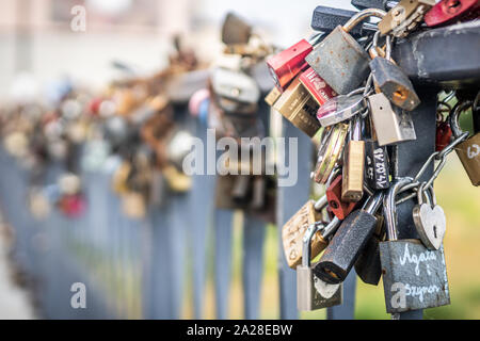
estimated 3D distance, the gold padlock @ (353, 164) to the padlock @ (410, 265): 81 millimeters.
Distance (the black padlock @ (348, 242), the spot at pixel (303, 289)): 60 millimeters.
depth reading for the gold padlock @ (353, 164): 597 millimeters.
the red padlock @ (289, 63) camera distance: 665 millimeters.
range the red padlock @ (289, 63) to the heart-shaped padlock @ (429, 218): 168 millimeters.
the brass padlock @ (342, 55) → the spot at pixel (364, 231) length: 130 millimeters.
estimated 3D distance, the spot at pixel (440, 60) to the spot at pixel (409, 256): 138 millimeters.
